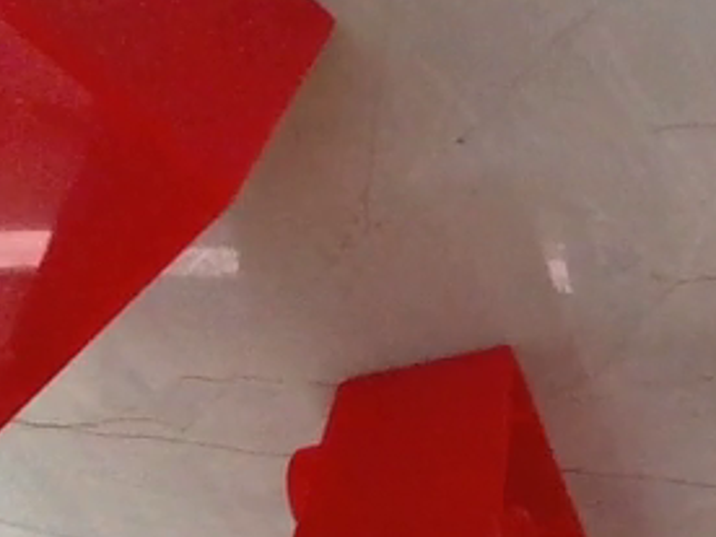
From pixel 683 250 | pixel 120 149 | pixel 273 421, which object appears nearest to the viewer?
pixel 120 149

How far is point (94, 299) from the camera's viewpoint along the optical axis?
0.220ft

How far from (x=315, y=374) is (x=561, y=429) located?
2.6 centimetres

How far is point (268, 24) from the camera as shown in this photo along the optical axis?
7.8cm

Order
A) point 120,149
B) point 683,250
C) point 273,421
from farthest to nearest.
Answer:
point 273,421 > point 683,250 > point 120,149

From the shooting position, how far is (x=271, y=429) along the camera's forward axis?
0.113 m

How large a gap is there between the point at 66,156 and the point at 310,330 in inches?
1.84

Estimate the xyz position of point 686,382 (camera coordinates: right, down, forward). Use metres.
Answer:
(0.033, 0.011, 0.100)

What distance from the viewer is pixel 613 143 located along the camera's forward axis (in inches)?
3.44

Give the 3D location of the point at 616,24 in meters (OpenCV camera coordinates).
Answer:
(0.021, -0.020, 0.082)

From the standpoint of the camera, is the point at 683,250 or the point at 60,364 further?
the point at 683,250

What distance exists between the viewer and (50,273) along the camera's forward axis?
66 millimetres

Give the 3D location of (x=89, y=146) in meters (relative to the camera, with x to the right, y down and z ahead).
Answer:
(-0.016, -0.007, 0.061)

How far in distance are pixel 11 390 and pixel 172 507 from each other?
54 millimetres

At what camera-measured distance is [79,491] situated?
124 mm

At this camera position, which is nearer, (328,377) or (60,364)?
(60,364)

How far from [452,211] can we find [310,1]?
0.076ft

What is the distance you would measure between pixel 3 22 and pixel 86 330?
2.1 cm

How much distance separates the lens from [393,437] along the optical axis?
0.310 feet

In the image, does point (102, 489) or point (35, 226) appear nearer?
point (35, 226)

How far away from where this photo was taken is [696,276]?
0.305 ft

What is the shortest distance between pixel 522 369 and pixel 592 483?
0.017 m

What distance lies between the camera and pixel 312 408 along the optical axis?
110 mm
